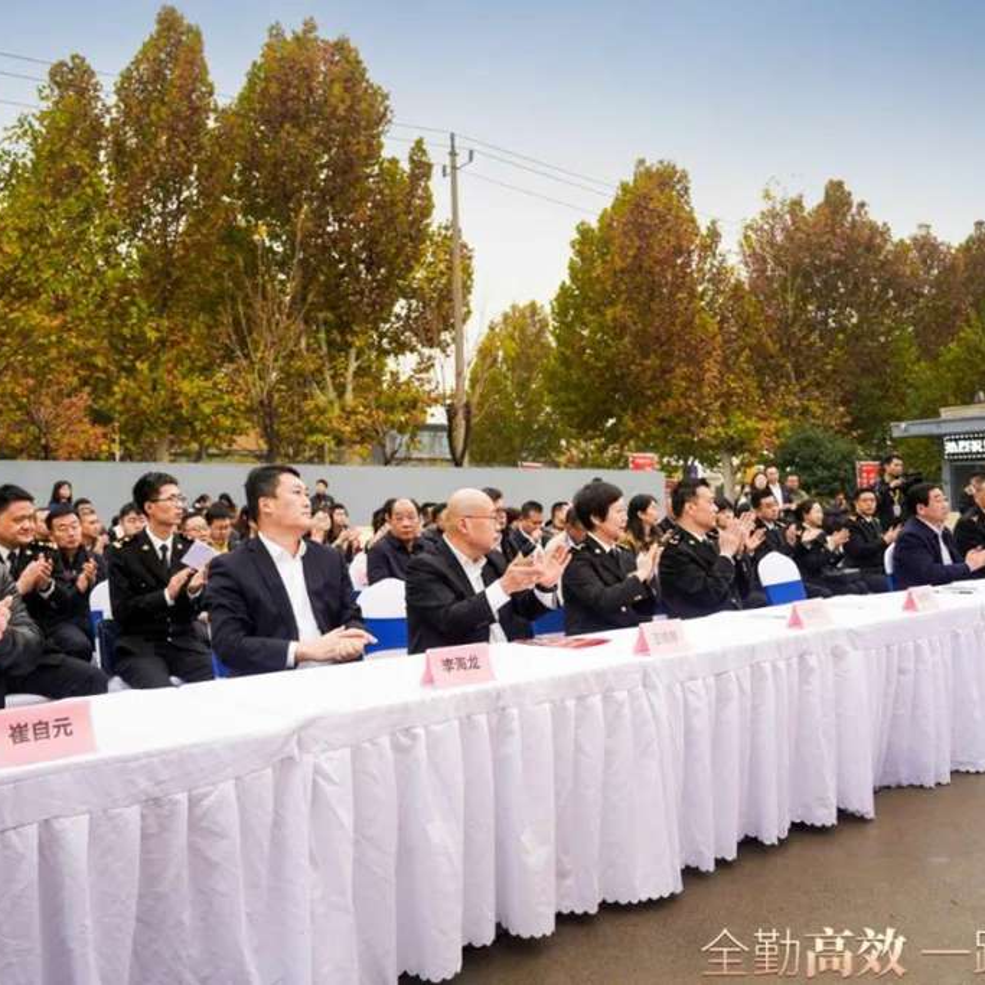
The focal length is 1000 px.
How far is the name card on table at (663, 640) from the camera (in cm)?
319.3
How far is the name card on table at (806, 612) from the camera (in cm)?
381.1
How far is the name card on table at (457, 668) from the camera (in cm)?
272.7
